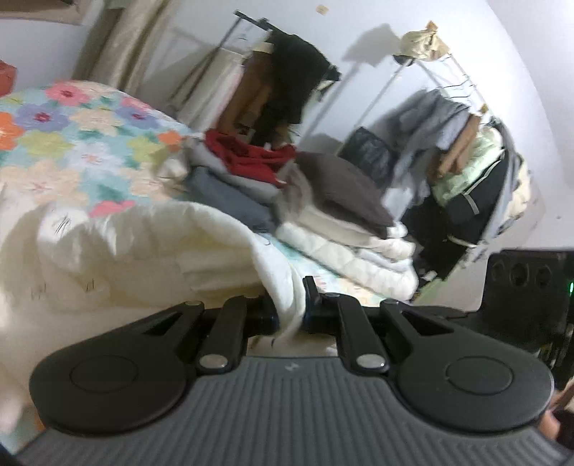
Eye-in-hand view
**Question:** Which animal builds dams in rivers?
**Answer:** Beavers build dams in rivers.

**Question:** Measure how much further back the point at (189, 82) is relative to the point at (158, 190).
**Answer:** 24.4 in

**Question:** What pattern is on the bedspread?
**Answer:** It has a pattern of colourful flowers.

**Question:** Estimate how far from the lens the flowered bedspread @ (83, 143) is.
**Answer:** 17.0 in

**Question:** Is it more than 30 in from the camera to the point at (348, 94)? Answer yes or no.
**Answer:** yes

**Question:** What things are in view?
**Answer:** There is a black gripper holding white cloth, a bed, piles of clothes and clothes hanging on racks.

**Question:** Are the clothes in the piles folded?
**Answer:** Yes, the clothes in the piles are folded and stacked.

